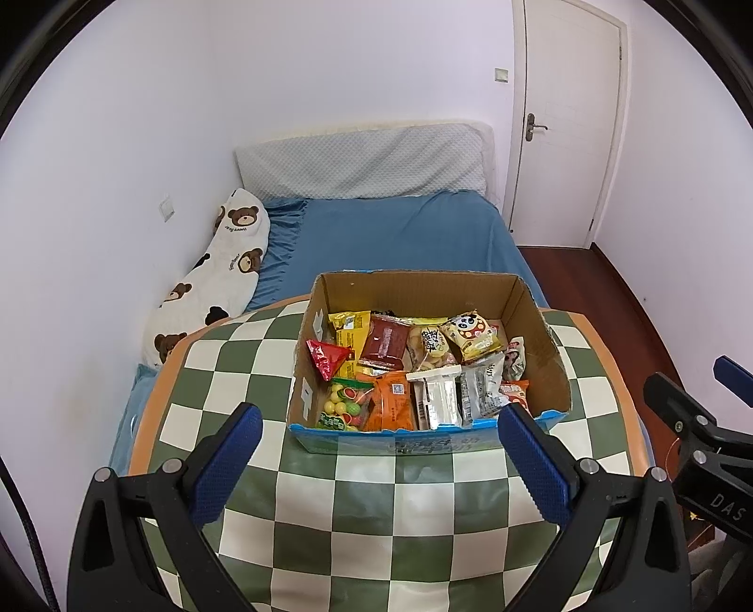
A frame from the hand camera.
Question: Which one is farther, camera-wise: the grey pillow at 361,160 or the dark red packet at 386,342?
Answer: The grey pillow

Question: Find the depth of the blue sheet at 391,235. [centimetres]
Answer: ~119.7 cm

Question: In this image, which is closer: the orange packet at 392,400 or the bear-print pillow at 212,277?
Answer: The orange packet

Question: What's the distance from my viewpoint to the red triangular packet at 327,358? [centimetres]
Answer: ~34.8 cm

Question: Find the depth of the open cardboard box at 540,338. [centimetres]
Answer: ~34.6 cm

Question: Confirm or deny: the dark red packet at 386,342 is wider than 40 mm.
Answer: Yes

